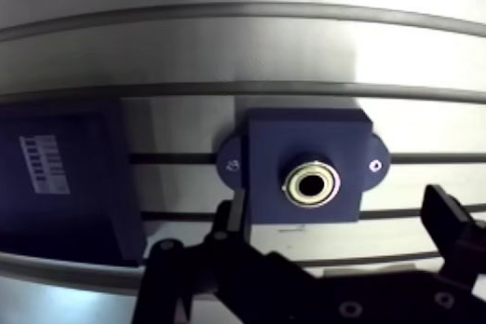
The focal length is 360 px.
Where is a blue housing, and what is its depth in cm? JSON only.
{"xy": [266, 150], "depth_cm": 21.6}
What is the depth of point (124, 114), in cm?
22.6
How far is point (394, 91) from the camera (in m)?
0.232
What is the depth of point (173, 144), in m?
0.237
